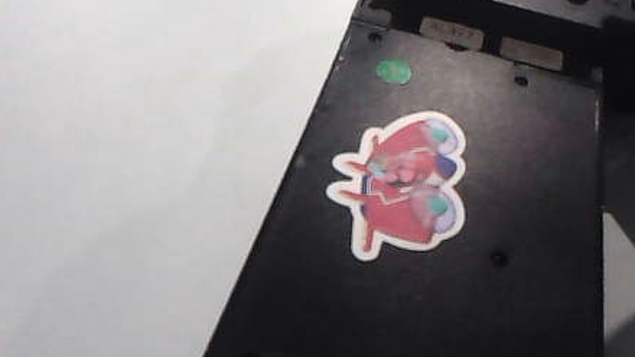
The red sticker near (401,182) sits 16.0 cm from the camera.
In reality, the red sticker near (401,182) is 3.4 cm wide.
